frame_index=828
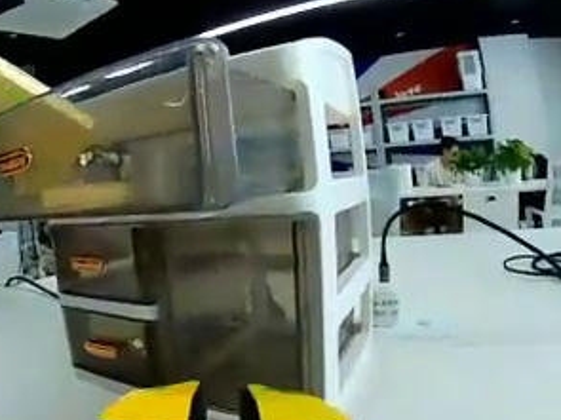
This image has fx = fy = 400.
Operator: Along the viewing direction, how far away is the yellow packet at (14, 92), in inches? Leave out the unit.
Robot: 7.2
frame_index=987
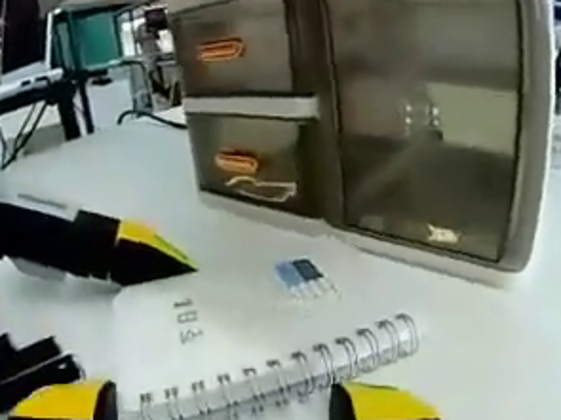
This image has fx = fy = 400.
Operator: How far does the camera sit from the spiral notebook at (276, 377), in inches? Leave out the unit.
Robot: 4.8
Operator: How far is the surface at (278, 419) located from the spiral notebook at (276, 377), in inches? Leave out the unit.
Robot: 0.6
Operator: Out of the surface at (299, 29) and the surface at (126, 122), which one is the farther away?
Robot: surface at (126, 122)
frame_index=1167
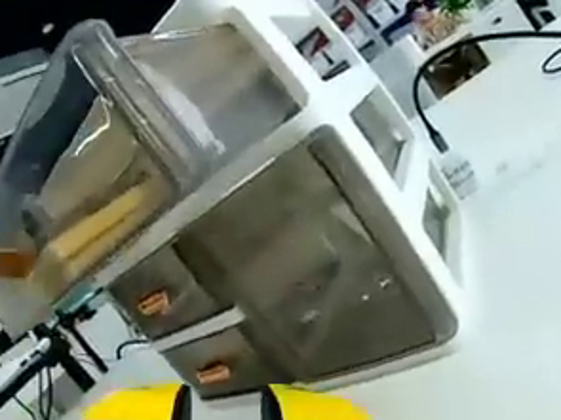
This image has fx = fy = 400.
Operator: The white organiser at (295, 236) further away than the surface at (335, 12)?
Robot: No
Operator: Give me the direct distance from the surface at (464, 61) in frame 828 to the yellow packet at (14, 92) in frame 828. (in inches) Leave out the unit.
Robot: 202.1
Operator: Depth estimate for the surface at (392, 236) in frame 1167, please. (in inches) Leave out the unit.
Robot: 7.3
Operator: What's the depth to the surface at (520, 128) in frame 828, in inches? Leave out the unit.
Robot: 159.9
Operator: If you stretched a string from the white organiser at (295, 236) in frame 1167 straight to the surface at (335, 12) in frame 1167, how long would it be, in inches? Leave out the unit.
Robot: 199.8
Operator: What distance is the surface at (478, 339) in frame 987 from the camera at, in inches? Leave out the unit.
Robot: 5.5
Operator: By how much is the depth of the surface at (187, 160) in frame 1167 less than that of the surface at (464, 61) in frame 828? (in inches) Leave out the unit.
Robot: 166.9
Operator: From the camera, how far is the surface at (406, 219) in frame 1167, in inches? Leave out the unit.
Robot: 7.4
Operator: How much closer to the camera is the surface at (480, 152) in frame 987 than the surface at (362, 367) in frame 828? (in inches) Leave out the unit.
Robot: 5.8
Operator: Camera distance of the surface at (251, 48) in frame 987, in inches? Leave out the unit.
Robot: 8.3
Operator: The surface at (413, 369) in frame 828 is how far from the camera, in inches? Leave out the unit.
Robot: 11.4
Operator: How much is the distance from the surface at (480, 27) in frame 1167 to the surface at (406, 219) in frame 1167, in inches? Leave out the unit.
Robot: 108.5
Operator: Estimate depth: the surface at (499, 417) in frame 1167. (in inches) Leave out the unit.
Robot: 5.3
